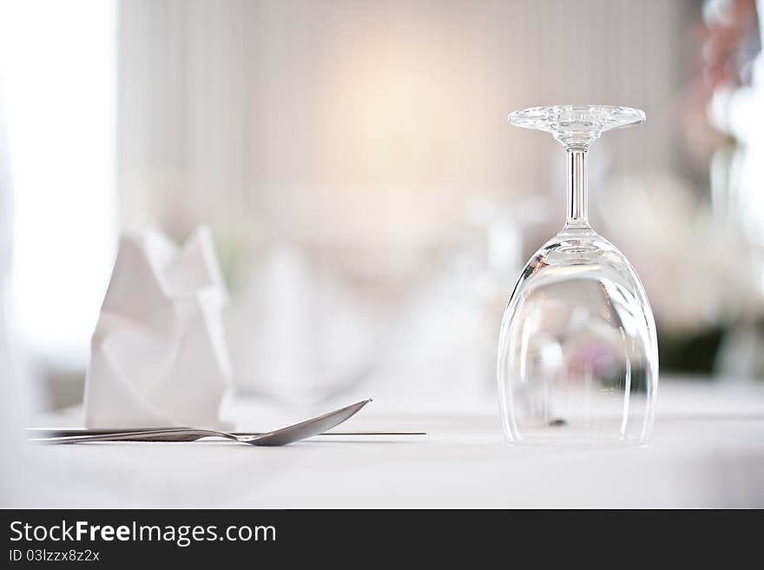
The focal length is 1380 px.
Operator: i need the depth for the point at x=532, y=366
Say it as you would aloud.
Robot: Seven hundred twenty millimetres
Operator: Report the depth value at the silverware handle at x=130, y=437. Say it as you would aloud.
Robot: Seven hundred twenty-three millimetres
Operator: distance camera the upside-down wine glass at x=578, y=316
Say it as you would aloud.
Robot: Seven hundred twenty-nine millimetres
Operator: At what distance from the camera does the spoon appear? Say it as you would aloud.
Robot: Seven hundred eighteen millimetres
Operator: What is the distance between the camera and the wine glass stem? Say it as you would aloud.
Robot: Seven hundred forty-three millimetres
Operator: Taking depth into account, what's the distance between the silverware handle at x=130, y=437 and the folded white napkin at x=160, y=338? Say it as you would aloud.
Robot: Ninety-five millimetres
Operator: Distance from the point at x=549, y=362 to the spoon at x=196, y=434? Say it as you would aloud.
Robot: One hundred ninety-two millimetres
